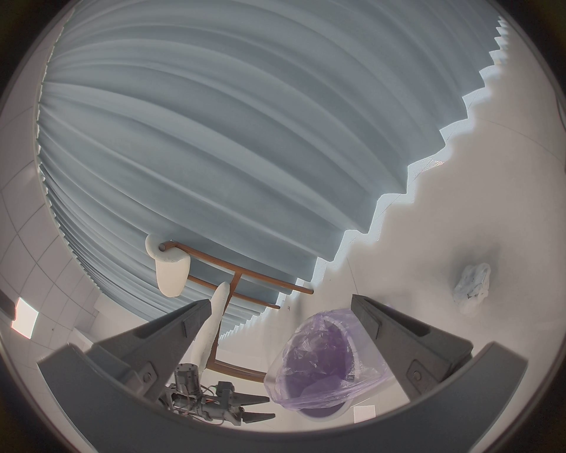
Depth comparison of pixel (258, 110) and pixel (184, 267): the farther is pixel (184, 267).
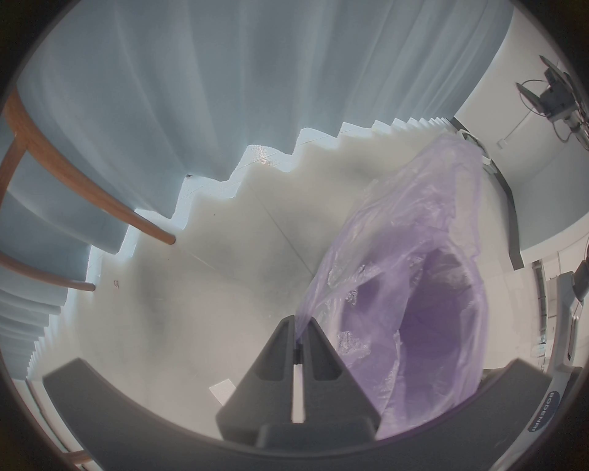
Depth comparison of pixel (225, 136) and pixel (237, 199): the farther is pixel (237, 199).
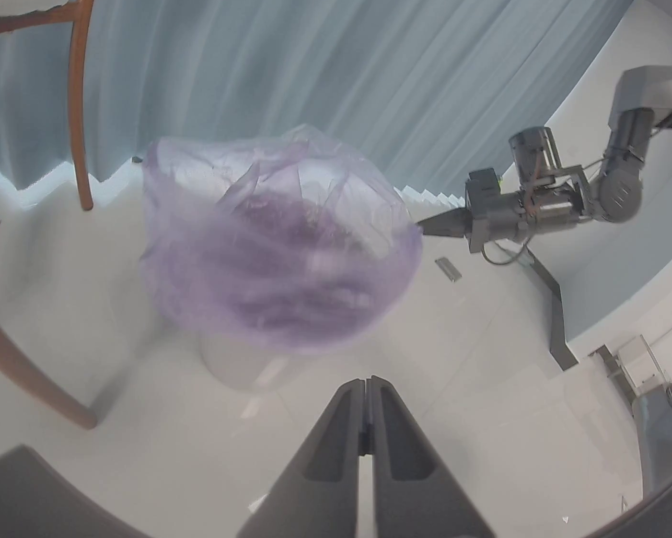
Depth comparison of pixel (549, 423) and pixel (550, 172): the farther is pixel (549, 423).
